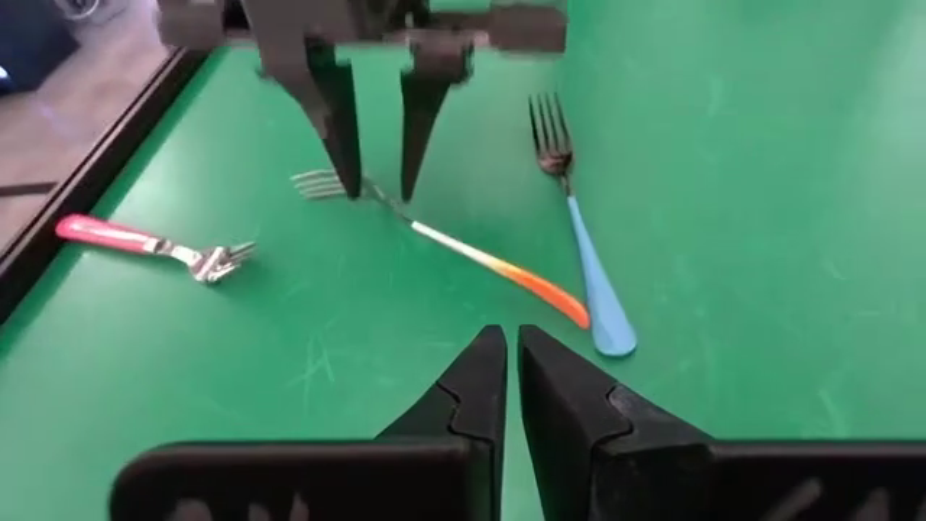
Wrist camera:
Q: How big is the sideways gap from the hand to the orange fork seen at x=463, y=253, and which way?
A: 13 millimetres left
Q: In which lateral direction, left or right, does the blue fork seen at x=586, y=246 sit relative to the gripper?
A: right
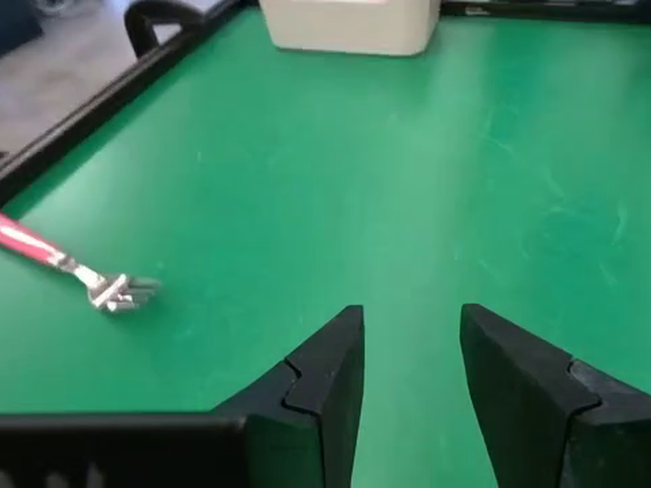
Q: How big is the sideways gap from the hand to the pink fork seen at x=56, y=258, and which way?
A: 212 millimetres left
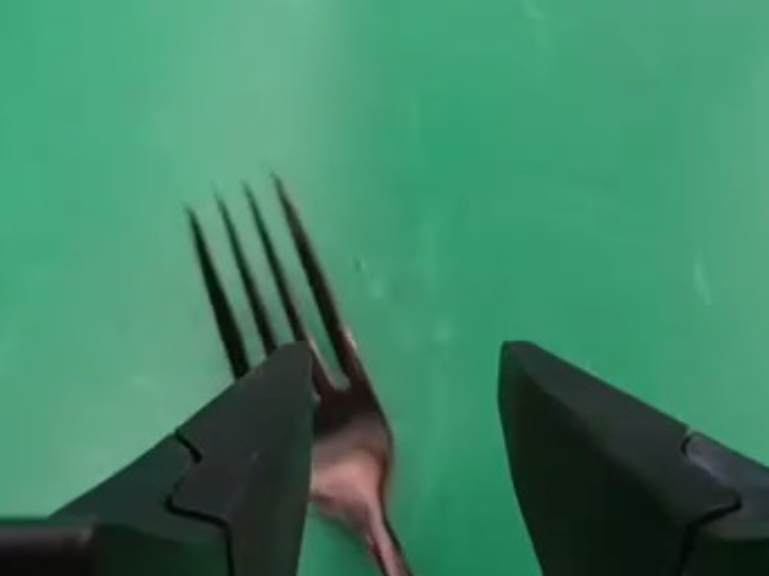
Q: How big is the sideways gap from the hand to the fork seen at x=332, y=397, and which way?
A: 12 millimetres left
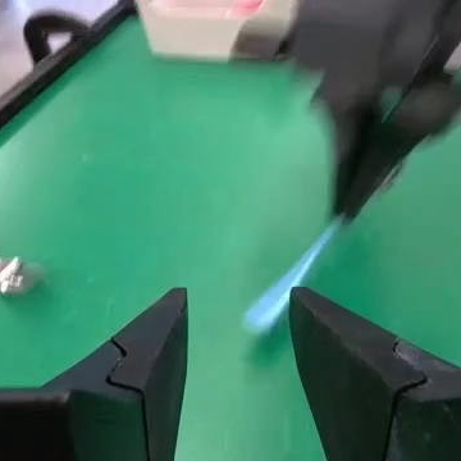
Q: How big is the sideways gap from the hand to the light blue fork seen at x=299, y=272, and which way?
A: 54 millimetres right
